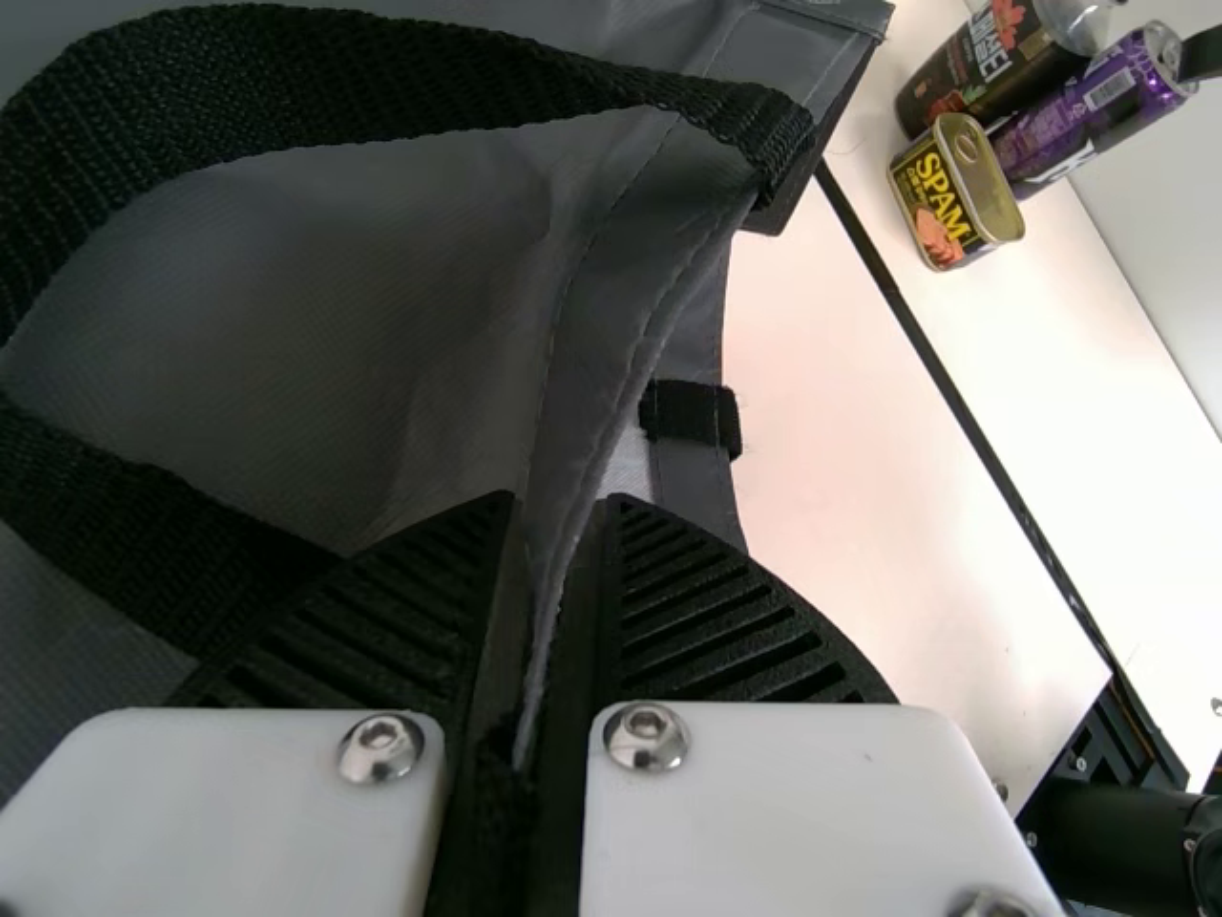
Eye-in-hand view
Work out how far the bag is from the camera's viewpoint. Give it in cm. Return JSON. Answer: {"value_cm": 21.3}
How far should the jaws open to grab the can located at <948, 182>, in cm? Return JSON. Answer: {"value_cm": 6.5}
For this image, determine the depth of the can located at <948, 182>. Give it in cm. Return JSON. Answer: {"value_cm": 46.4}
